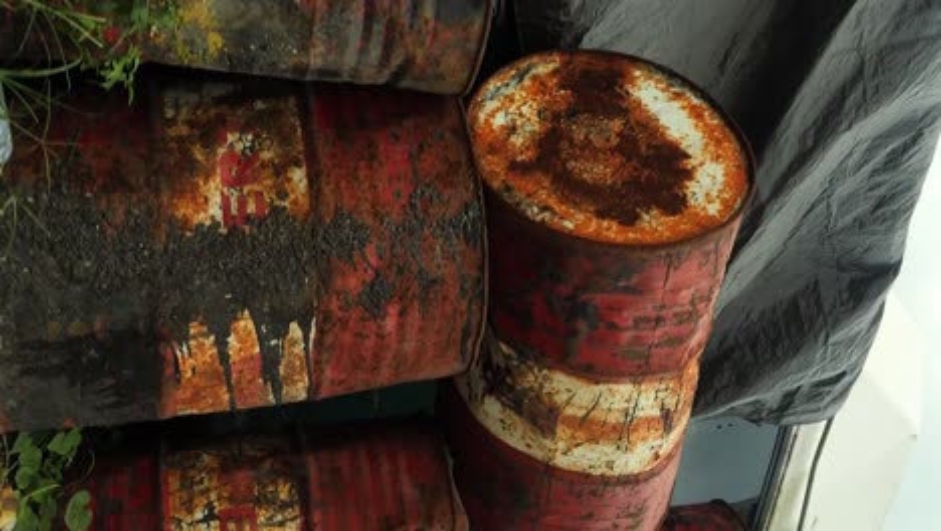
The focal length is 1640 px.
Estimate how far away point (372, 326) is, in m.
3.075
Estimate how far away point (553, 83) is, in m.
3.435
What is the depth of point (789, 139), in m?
3.844
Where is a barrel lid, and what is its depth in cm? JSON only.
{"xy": [608, 149], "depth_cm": 329.4}
